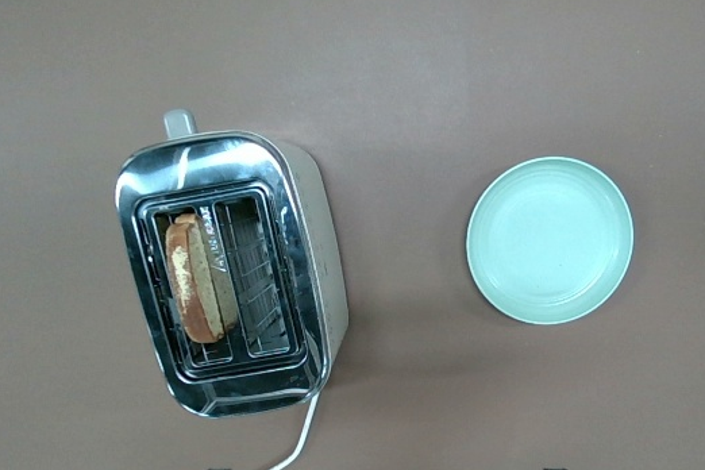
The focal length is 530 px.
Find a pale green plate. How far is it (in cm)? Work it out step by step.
Position in the image: (549, 232)
Opposite edges: (549, 157), (549, 323)
Span in the image = 323 - 157 = 166 px
Physical span ≈ 19.8 cm
Depth = focal length * physical span / span in the image = 530 * 19.8 / 166 = 63.2 cm
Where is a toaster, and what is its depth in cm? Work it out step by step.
Position in the image: (254, 192)
Opposite edges: (205, 133), (271, 408)
Span in the image = sqrt((271 - 205)^2 + (408 - 133)^2) = 283 px
Physical span ≈ 24.4 cm
Depth = focal length * physical span / span in the image = 530 * 24.4 / 283 = 45.7 cm
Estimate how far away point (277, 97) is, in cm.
59.2
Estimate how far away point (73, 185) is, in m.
0.60
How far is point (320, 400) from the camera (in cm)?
66.8
